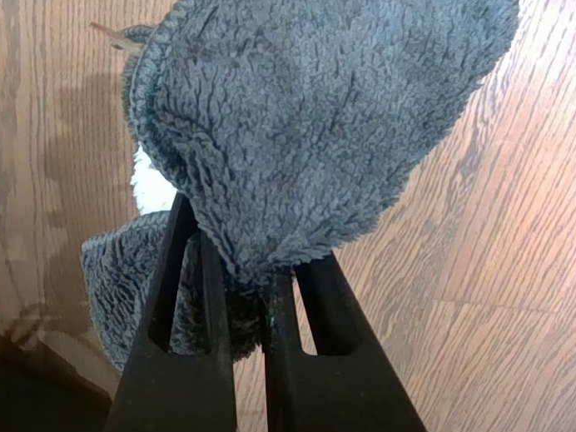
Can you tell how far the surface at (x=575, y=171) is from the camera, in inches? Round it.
Roughly 20 inches.

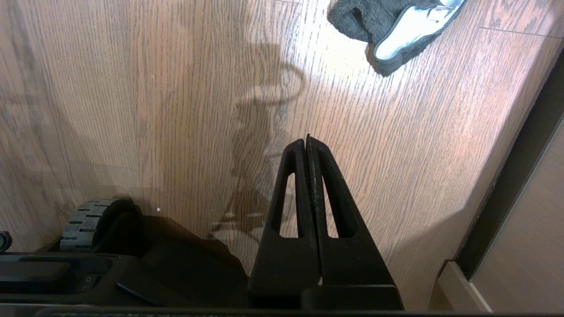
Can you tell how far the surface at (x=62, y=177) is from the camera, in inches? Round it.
Roughly 20 inches.

